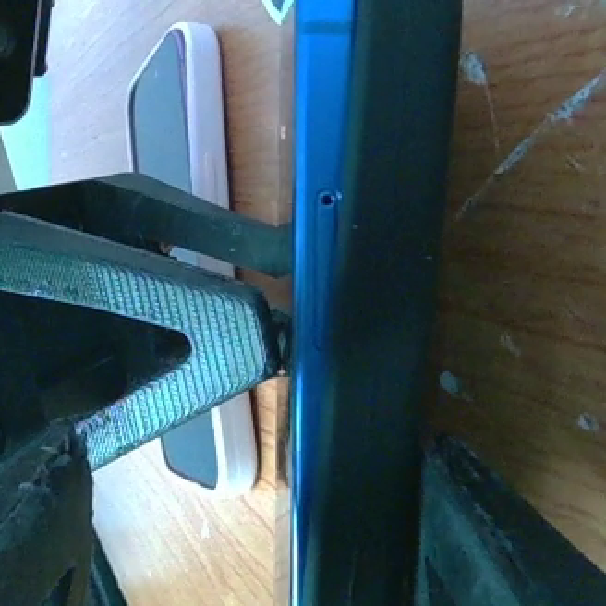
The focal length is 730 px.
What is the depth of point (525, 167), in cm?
11.2
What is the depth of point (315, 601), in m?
0.088
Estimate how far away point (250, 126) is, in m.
0.214
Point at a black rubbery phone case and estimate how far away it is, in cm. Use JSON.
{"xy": [361, 557], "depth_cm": 8.7}
